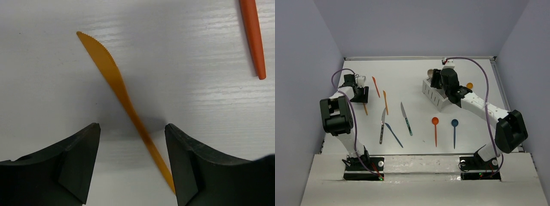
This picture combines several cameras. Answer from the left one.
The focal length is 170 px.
the orange knife @ (108, 64) ahead of fingertips along the tool axis: 3 cm
the orange knife @ (108, 64) lateral offset relative to the gripper: left 2 cm
